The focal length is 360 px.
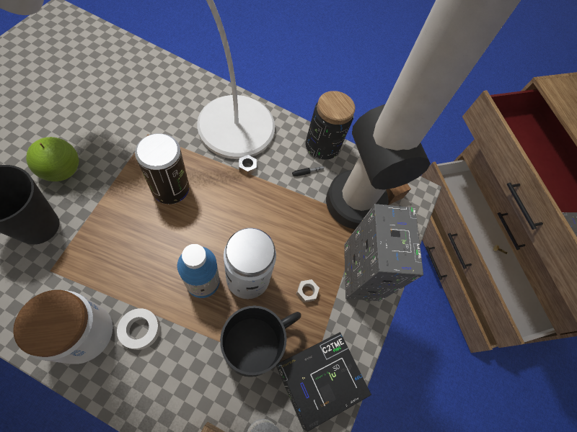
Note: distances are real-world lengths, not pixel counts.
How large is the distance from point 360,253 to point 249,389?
0.260 metres

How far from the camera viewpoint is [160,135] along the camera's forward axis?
1.831ft

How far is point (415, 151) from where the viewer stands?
1.576 feet

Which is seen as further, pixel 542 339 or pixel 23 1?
pixel 542 339

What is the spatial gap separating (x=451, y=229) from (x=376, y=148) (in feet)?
3.472

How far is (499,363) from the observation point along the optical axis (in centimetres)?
139.8

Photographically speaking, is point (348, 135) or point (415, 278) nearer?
point (415, 278)

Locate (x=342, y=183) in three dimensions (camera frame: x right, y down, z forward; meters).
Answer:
(0.100, -0.059, 0.665)

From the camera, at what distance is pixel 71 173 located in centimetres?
61.8

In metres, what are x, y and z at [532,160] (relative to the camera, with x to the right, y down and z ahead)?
(0.769, -0.176, 1.142)

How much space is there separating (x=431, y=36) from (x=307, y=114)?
150.0 cm

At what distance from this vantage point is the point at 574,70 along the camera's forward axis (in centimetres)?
221.2

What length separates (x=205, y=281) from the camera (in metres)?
0.506

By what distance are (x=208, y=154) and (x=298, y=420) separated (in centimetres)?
48.0

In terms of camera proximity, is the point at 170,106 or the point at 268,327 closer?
the point at 268,327

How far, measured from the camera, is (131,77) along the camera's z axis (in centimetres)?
75.4

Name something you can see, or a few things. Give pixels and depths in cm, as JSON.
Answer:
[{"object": "plug", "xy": [306, 171], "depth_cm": 69.6}, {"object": "cup", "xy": [32, 215], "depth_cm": 51.6}, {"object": "jar", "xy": [249, 262], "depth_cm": 47.2}]

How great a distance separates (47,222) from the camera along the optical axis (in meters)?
0.560
